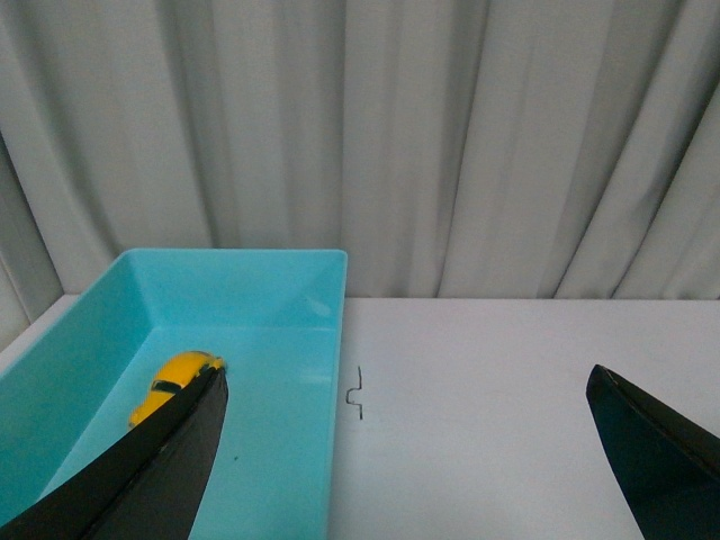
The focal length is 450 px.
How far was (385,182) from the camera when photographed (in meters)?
0.477

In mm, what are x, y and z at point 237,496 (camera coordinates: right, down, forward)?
(-93, 168, 341)

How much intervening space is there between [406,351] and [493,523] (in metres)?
0.195

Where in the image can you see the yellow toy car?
(174, 380)

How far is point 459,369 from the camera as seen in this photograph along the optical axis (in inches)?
18.54

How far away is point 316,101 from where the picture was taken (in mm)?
436

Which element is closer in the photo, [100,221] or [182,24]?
[182,24]

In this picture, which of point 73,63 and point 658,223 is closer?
point 73,63

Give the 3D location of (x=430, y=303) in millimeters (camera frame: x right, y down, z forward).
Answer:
(90, 34, 572)

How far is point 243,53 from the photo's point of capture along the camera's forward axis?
40.6cm

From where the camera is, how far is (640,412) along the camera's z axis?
0.083 metres

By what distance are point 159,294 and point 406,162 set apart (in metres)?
0.303

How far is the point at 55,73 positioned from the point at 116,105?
0.061 m

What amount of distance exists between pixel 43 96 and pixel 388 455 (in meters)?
0.467

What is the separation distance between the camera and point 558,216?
1.632 feet

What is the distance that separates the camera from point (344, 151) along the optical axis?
1.504ft

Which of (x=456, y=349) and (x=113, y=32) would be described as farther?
(x=456, y=349)

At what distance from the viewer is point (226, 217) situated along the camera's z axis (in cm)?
50.9
